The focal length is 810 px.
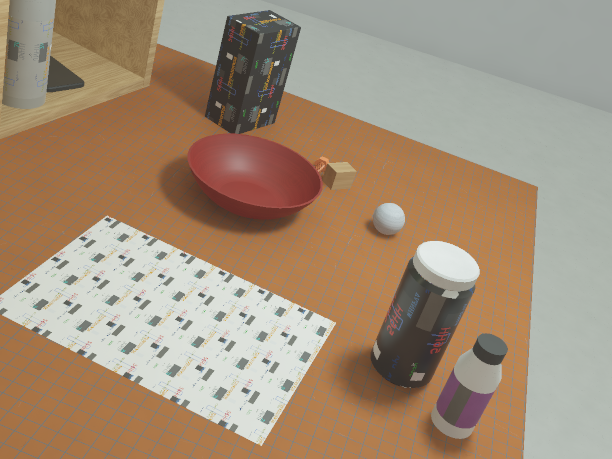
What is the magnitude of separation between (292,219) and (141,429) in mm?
416

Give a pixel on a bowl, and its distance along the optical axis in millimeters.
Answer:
(253, 175), 1104 millimeters

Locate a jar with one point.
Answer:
[424,314]

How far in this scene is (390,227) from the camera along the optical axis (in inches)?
41.78

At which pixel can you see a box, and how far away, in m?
(251, 70), 1.147 m

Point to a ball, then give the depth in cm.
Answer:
(388, 218), 105.8 cm

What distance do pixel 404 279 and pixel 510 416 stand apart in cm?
19.6

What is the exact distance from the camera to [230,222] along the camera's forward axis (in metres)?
1.009

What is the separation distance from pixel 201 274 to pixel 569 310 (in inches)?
80.37

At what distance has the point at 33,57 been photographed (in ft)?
3.390

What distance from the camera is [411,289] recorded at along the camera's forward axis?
2.577ft

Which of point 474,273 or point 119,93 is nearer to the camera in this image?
point 474,273

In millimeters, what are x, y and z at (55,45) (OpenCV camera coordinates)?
(-387, -285, 1254)

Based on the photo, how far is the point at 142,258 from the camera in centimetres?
90.2

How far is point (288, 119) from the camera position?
1299mm

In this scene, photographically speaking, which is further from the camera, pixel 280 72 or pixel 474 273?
pixel 280 72

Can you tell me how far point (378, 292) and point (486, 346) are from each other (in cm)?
23.2

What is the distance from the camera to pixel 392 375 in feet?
2.724

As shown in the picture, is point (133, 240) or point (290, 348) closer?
point (290, 348)

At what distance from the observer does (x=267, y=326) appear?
863mm

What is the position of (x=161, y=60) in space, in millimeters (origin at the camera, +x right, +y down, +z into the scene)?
(-242, -283, 1355)
